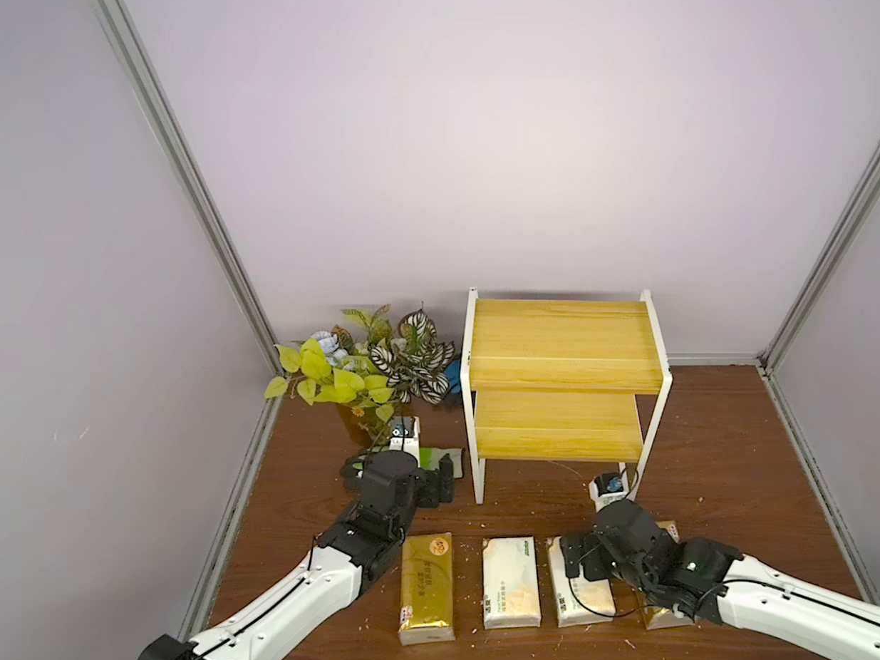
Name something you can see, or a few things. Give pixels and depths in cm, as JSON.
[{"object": "artificial green leafy plant", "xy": [371, 360], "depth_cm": 84.9}]
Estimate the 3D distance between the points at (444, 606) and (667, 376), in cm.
48.2
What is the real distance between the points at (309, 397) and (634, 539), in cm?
60.5
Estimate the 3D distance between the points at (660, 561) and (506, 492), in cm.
44.2
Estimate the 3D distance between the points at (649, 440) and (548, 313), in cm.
26.1
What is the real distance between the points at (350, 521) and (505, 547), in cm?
31.1
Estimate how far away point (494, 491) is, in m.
1.013
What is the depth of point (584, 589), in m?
0.827
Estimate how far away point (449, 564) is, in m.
0.851
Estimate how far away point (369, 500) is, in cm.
63.8
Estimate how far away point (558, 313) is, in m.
0.843
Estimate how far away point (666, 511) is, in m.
0.983
